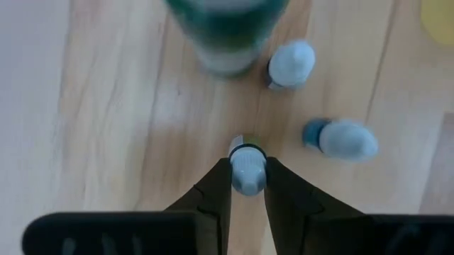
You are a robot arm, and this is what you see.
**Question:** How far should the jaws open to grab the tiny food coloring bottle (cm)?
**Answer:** Close to 1.4 cm.

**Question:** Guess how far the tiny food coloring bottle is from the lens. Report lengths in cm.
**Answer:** I'd say 9.3 cm.

